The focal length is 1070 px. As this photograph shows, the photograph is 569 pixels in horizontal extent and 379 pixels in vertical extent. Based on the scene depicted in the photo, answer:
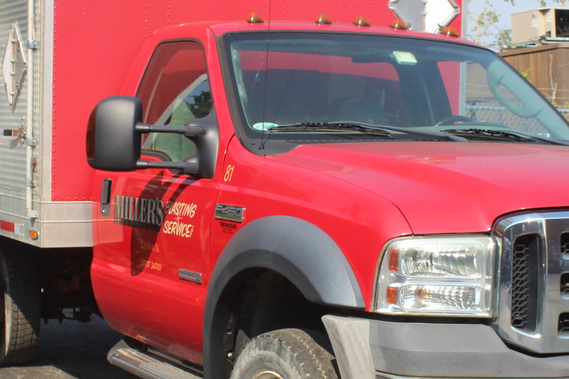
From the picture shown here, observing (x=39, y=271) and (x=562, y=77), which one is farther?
(x=562, y=77)

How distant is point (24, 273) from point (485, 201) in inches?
178

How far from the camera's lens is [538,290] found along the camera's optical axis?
3.44 meters

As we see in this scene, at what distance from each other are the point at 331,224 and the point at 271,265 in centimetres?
32

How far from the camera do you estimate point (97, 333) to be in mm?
9378

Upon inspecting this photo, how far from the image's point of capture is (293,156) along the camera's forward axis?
14.2 ft

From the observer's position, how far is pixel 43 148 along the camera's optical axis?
6098mm

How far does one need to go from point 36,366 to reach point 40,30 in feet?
9.14

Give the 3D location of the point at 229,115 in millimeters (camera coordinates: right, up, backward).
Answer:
(-241, 324, -4761)

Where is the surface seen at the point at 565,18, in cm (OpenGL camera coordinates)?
(736, 448, -2802)

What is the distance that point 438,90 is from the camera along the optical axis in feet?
17.6

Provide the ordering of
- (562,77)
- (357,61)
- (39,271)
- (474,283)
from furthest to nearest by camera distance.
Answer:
1. (562,77)
2. (39,271)
3. (357,61)
4. (474,283)

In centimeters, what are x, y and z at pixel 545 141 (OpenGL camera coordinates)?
(119, 22, -484)

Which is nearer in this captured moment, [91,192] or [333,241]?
[333,241]

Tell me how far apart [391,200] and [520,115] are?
71.5 inches

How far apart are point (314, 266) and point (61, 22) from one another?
9.74 ft

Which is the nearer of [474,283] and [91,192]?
[474,283]

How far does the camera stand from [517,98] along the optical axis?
5.35 metres

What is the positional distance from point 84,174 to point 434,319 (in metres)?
3.16

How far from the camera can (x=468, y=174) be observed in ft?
12.3

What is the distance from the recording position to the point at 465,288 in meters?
3.46

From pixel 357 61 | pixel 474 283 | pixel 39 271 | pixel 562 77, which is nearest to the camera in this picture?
pixel 474 283

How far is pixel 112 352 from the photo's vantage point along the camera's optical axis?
5.64m
